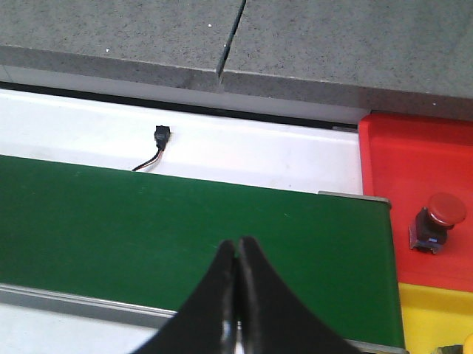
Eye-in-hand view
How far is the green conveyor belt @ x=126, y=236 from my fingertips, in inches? Approximately 11.5 in.
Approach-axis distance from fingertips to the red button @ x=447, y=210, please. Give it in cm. Looks like 24.2 cm.
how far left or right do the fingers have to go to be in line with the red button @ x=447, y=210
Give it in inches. Approximately 8.7 in to the right.
